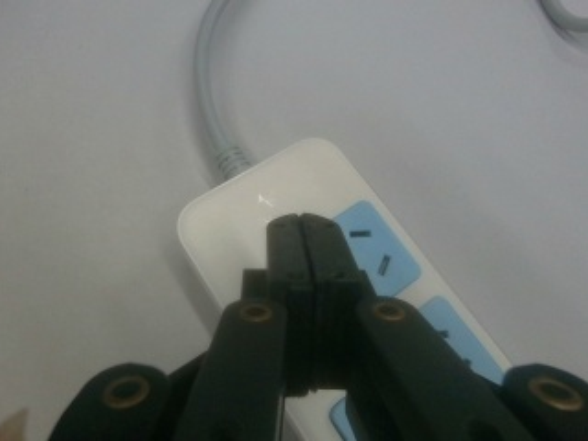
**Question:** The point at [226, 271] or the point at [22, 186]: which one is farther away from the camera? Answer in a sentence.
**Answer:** My answer is the point at [22, 186].

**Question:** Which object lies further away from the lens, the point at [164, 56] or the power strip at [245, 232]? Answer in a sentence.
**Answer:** It's the point at [164, 56].

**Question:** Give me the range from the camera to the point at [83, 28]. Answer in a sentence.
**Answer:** I'd estimate 194 millimeters.

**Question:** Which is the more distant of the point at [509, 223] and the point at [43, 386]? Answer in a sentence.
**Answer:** I think the point at [509, 223].

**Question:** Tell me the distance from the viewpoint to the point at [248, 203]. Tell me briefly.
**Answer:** Roughly 144 millimeters.

